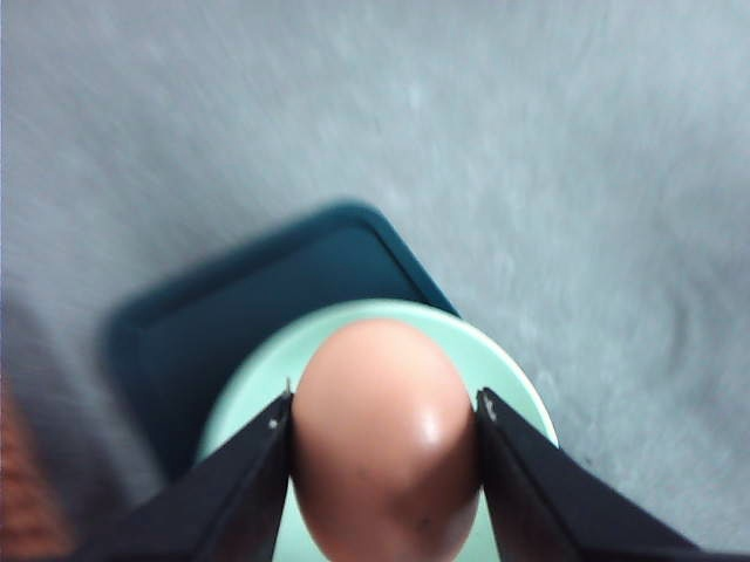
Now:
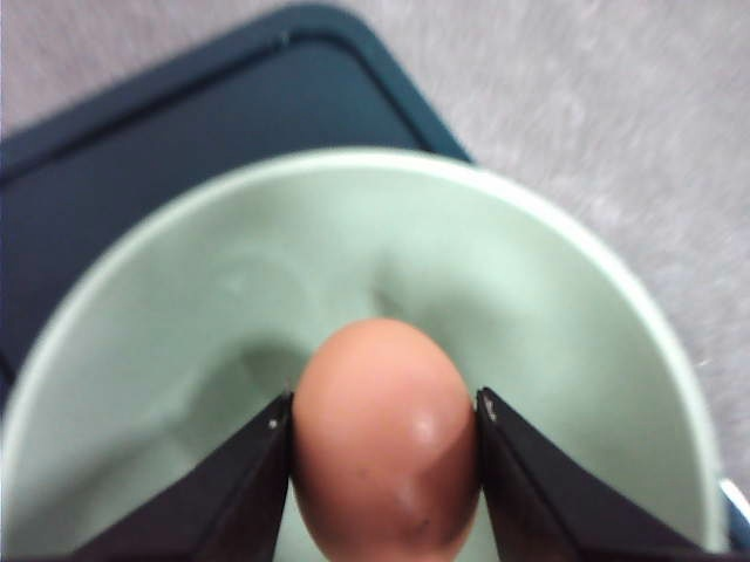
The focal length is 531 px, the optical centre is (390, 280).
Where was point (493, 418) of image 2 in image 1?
on the gripper
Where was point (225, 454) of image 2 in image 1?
on the gripper
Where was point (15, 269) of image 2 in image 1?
[172, 363]
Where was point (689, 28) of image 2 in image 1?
[583, 212]
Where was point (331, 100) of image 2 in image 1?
[359, 260]
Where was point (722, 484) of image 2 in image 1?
hidden
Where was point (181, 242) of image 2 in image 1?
[292, 350]
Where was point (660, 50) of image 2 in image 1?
[563, 227]
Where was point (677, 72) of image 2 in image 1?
[575, 240]
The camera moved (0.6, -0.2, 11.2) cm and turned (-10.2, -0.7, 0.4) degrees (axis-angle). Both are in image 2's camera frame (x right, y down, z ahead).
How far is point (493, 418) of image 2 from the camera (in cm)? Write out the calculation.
In image 1: it moves with the camera, so can't triangulate
Depth by eye ≈ 10.9 cm
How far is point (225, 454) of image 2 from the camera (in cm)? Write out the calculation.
In image 1: it moves with the camera, so can't triangulate
Depth by eye ≈ 9.5 cm
